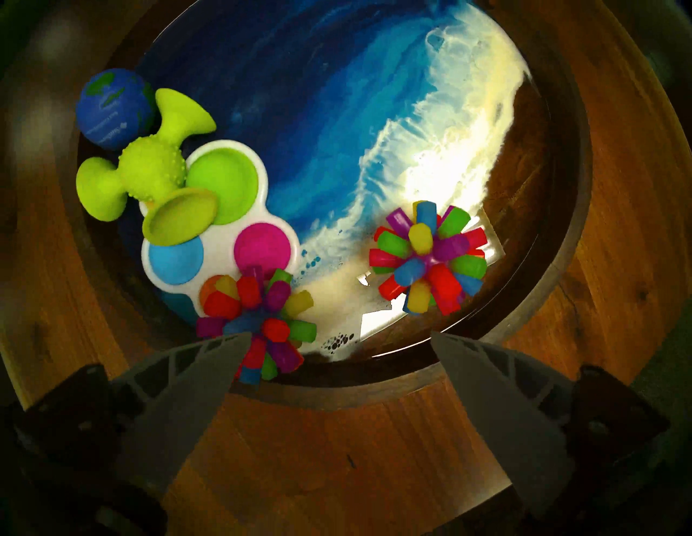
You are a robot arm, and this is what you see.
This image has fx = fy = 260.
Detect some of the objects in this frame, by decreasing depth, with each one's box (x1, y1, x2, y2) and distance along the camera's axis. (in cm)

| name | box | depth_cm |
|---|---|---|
| round wooden tray | [60, 0, 591, 409] | 20.5 |
| green suction cup toy | [76, 89, 218, 246] | 15.2 |
| multicolored spiky ball | [197, 266, 317, 385] | 15.1 |
| blue globe ball | [76, 68, 157, 151] | 14.8 |

